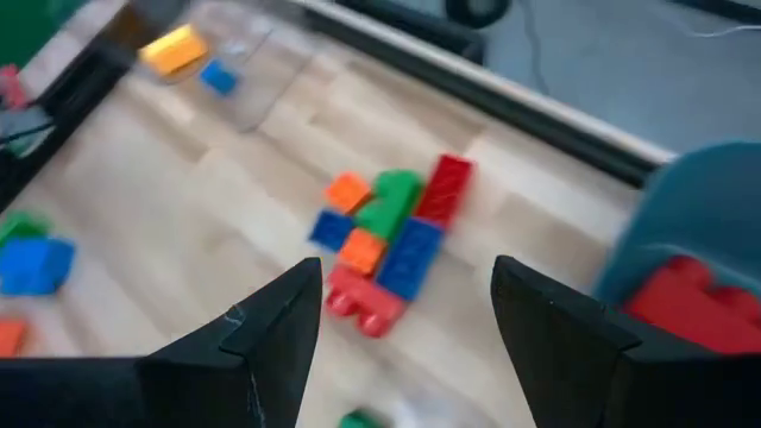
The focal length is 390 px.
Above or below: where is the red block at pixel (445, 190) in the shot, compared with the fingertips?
above

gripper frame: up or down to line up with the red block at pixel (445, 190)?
down

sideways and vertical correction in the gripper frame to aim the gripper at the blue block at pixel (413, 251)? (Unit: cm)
right: 1.7 centimeters and down: 8.8 centimeters

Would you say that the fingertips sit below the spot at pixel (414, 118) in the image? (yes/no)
yes

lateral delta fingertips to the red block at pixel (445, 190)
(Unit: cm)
right: 4.5 centimeters

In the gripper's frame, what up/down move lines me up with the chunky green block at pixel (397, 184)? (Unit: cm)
down: 4.0 centimeters

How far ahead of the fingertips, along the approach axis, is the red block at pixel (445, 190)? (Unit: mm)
approx. 220 millimeters

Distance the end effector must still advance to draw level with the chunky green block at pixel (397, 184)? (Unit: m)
approx. 0.221 meters

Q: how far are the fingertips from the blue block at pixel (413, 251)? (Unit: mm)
approx. 211 millimeters

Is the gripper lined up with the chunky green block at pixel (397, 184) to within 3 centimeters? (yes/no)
no

